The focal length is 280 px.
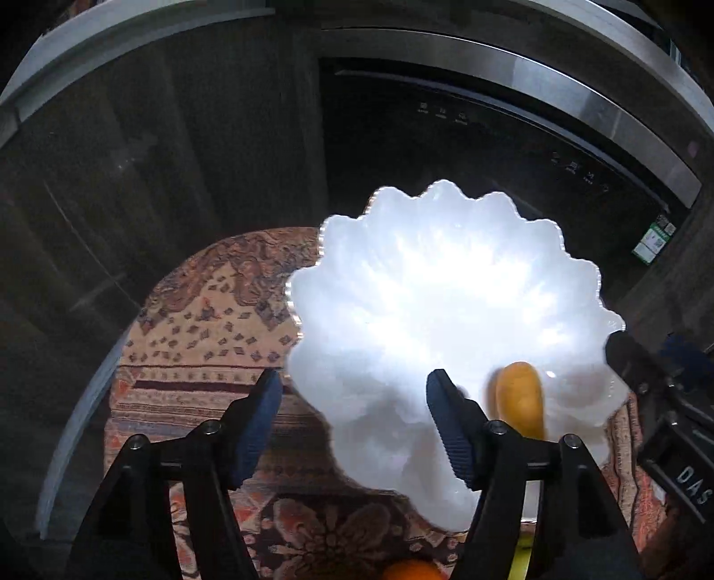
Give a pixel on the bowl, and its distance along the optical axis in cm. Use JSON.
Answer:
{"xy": [446, 277], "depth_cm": 25.2}

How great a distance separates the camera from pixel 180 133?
0.24 m

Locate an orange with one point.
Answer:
[412, 572]

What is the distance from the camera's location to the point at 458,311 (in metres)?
0.24

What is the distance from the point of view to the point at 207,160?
298 mm

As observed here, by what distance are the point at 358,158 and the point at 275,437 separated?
431 millimetres

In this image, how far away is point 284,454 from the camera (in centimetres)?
18.0

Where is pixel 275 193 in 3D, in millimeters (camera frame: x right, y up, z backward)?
(-142, 197, -456)

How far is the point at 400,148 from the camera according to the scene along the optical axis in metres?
0.37

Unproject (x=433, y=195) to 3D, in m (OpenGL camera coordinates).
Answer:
(0.076, 0.103, -0.240)

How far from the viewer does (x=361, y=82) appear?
0.31 metres

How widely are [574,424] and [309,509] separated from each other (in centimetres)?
21.7

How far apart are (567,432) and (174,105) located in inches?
20.12

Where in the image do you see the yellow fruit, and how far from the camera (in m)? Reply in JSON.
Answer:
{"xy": [521, 399], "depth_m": 0.157}

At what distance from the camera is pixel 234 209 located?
1.278 feet

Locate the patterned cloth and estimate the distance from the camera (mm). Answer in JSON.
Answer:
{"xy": [201, 321], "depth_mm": 241}

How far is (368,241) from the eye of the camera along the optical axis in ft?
0.75

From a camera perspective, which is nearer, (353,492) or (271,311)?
(353,492)

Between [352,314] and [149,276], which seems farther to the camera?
[149,276]

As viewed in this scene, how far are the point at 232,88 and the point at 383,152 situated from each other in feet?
0.84

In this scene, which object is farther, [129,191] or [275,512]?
[129,191]
